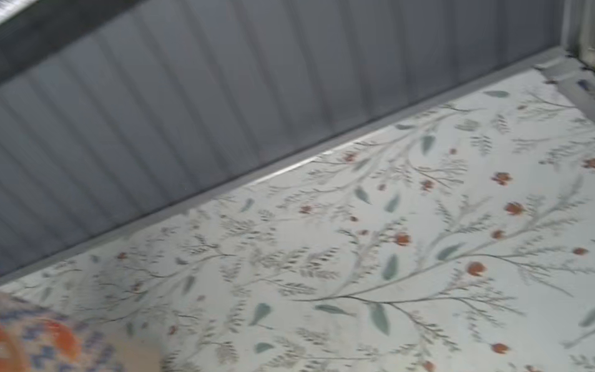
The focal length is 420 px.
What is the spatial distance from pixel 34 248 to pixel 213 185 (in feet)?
1.197

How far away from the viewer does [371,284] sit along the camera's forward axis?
45.9 centimetres

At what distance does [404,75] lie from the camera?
612mm

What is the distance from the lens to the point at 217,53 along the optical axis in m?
0.539

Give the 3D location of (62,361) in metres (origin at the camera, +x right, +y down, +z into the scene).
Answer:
(-0.166, 0.116, 0.266)

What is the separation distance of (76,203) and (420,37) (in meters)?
0.562

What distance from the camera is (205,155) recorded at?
2.087ft

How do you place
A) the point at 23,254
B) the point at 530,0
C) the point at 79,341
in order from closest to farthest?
the point at 79,341, the point at 530,0, the point at 23,254

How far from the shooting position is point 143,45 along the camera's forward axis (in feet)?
1.675

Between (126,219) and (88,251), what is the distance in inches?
3.25

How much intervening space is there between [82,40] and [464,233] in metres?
0.484

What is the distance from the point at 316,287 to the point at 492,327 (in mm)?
167

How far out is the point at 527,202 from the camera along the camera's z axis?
0.467 m

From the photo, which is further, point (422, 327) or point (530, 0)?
point (530, 0)

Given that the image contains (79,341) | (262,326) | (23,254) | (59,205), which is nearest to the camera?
(79,341)

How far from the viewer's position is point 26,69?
1.630 ft

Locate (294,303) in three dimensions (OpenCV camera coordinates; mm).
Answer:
(-7, 124, 471)

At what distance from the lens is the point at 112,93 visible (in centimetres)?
54.3

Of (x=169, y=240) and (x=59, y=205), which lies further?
(x=59, y=205)

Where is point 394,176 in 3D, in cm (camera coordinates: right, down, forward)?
(11.1, -0.9, 54.5)

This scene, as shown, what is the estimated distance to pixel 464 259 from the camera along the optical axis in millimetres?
447

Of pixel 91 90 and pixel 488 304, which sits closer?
pixel 488 304

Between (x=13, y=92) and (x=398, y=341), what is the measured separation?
548 mm
